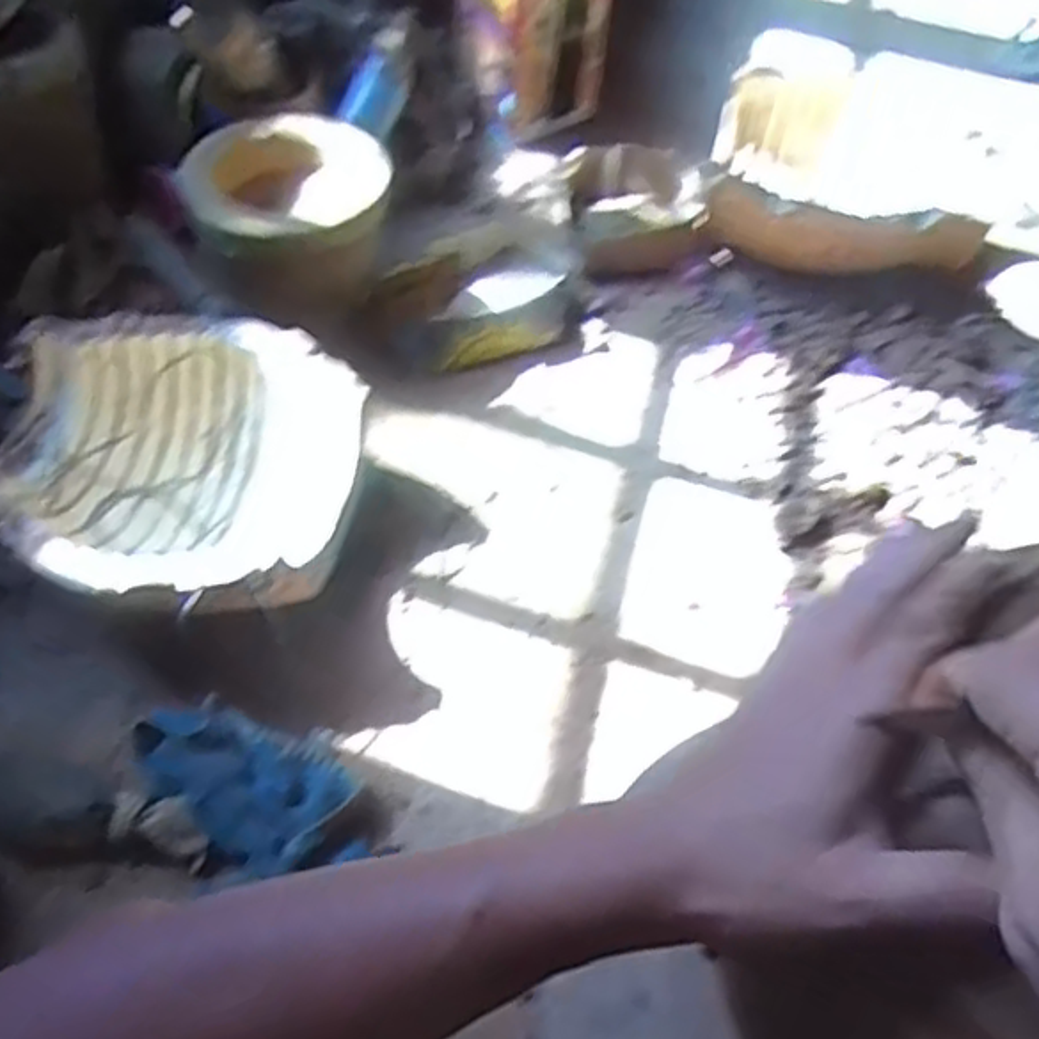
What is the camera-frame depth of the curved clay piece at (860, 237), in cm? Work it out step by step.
Opposite edges: (708, 211), (975, 258)
Physical size parallel to the image plane ≈ 34.0 cm
Apparent size = √((975 − 708)² + (258 − 211)²) = 271 px
Focal length ≈ 1040 px
Distance = focal length × physical size / apparent size = 1040 × 34.0 / 271 = 130.5 cm
